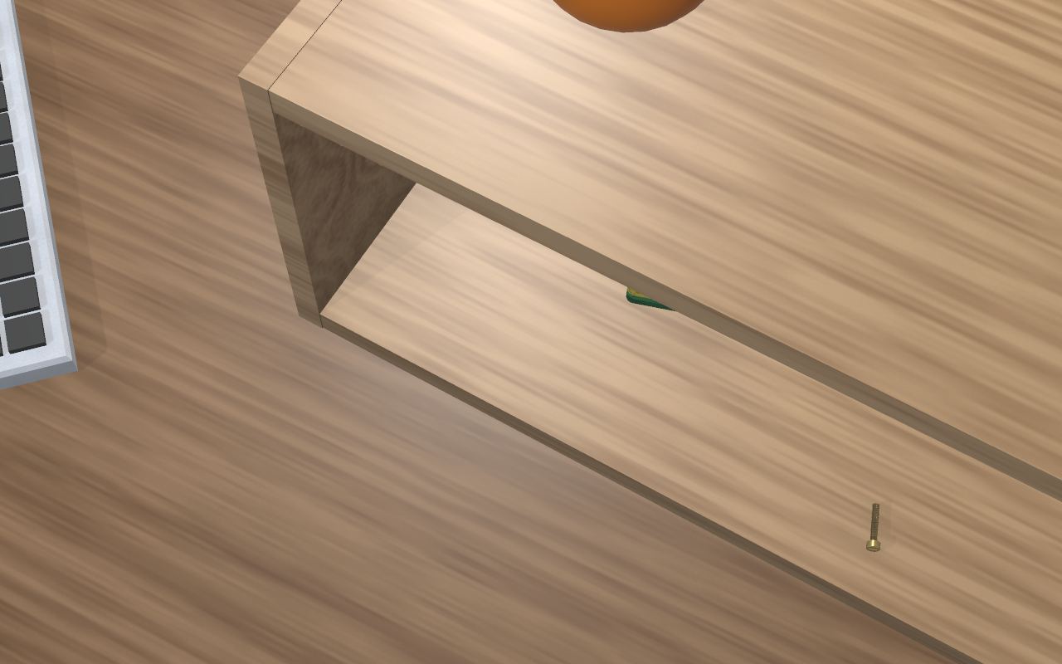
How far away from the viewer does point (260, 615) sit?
648 mm

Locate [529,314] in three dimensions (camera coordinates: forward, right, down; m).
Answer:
(0.702, -0.001, -0.008)

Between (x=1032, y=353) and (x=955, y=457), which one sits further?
(x=955, y=457)

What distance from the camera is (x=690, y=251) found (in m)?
0.527

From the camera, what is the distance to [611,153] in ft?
1.790

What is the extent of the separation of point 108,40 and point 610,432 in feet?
1.096

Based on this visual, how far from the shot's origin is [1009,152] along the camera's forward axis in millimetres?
547

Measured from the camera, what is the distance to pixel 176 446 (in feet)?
2.245

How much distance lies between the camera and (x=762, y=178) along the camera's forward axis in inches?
21.30

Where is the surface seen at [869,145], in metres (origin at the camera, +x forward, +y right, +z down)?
(0.548, 0.119, -0.065)

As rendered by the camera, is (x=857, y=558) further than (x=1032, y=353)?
Yes

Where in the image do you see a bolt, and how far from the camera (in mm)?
(874, 533), 649 mm

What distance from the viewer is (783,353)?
1.690 ft

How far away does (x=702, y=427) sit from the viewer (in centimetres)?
67.6

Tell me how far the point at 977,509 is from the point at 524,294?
218mm

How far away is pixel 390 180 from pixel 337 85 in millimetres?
147

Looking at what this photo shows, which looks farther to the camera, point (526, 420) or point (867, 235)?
point (526, 420)

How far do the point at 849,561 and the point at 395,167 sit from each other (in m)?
0.254
